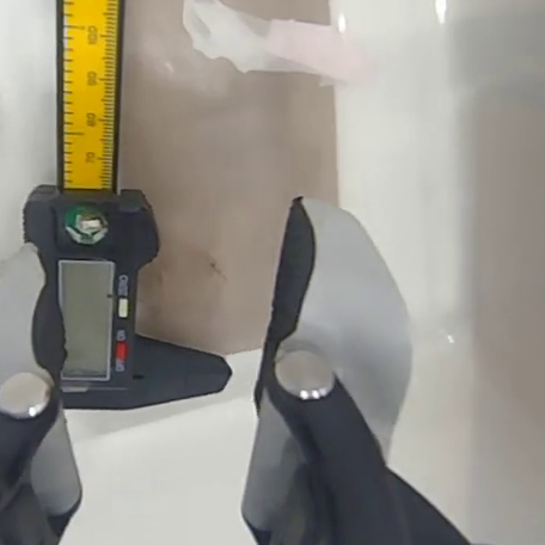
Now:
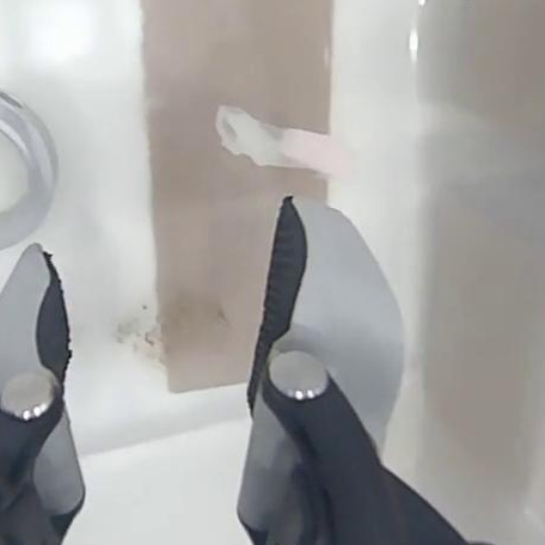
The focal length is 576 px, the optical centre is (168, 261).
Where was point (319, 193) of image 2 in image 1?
[324, 104]
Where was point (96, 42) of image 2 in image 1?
out of view
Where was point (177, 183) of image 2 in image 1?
[142, 100]
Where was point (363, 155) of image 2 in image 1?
[378, 50]
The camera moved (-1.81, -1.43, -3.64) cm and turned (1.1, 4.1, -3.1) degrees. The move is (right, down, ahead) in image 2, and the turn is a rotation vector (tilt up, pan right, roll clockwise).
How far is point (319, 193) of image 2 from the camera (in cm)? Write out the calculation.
In image 1: (324, 104)
Lens distortion: small
Without the rotation = (324, 104) rotated by (-1.1, -4.1, 3.1) degrees = (288, 126)
Parallax in y = 126 - 193 = -67 px
Pixels from centre = 126 - 261 = -135 px
Depth = (focal length × move down - pixels from centre × move ahead) / parallax = (576 × (-1.43) - (-135) × (-3.64)) / (-67) = (-823.68 - 491.4) / (-67) = -1315.08 / (-67) = 19.6 cm
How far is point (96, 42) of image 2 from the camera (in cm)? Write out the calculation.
In image 1: out of view, so can't triangulate
Depth by eye ≈ 16.2 cm
